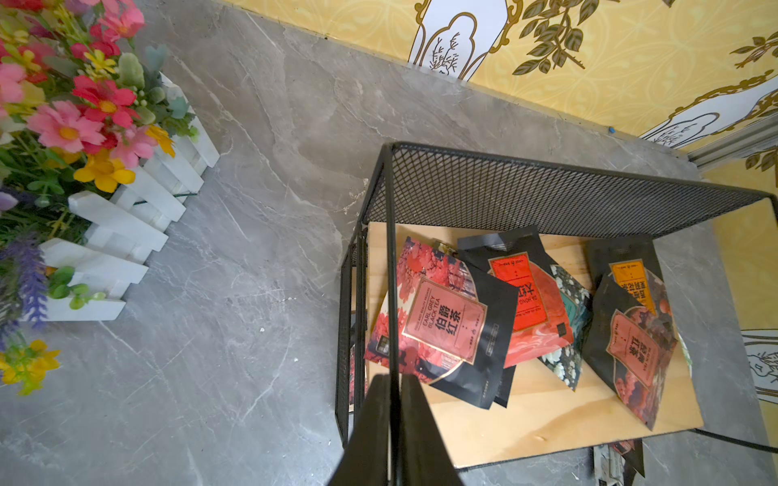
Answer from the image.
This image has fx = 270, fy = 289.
[INFO] lateral correction for the flower planter near (125, 233): Left by 9.6 in
